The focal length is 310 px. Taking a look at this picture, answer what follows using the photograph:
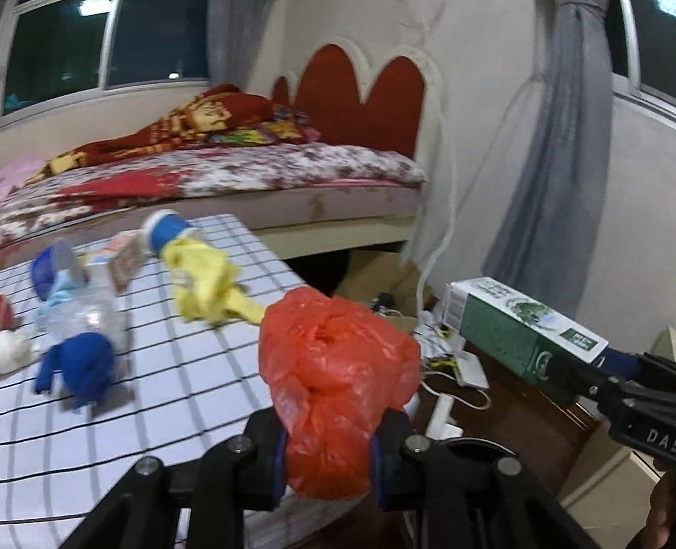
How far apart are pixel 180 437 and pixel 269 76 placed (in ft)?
7.406

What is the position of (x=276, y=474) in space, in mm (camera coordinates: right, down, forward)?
(-16, 52, 67)

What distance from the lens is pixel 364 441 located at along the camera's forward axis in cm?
8.4

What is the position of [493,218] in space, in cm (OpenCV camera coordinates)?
(49.0, -18.7, 87.9)

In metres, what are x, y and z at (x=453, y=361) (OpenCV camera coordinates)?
(0.345, 0.253, 0.846)

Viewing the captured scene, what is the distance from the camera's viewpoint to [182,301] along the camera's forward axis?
26.7 cm

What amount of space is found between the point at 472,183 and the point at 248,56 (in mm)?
1721

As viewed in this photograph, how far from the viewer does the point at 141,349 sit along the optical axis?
239 millimetres

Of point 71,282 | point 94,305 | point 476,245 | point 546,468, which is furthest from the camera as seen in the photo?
point 476,245

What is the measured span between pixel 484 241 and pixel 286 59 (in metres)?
1.728

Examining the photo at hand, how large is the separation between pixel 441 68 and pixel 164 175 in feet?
3.169

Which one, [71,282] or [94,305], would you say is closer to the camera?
[94,305]

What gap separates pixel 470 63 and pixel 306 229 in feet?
2.634

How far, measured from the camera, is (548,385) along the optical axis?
5.85 inches

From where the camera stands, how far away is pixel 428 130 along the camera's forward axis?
3.136ft

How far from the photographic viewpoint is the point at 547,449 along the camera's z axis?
612 mm

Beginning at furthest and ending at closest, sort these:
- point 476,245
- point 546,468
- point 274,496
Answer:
point 476,245
point 546,468
point 274,496

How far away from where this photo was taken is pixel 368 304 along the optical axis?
109.5 centimetres

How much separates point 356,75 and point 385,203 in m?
0.695

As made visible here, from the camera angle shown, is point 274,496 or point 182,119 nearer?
point 274,496

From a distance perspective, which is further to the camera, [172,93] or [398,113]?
[172,93]

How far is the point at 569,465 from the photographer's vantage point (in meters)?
0.553

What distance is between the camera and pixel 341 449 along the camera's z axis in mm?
82
